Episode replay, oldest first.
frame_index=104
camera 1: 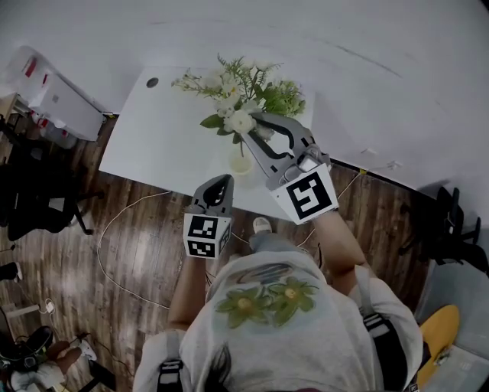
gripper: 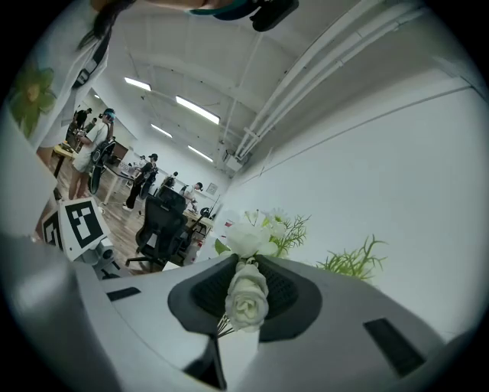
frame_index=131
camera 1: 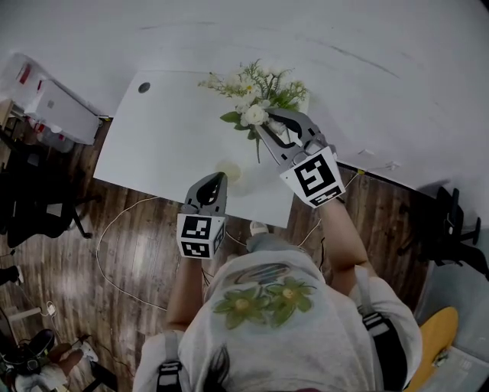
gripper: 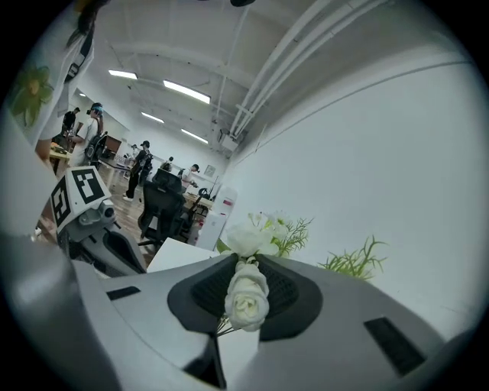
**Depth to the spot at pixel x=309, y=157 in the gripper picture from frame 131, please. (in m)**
Roughly 0.76 m.

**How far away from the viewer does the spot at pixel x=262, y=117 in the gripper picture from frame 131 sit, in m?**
Roughly 2.88 m.

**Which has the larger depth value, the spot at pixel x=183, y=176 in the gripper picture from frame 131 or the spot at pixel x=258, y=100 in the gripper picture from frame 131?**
The spot at pixel x=183, y=176 in the gripper picture from frame 131.

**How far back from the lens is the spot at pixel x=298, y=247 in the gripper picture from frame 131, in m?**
Roughly 0.52 m.

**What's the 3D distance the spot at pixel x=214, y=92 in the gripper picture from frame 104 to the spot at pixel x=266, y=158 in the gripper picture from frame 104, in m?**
Roughly 2.43 m.

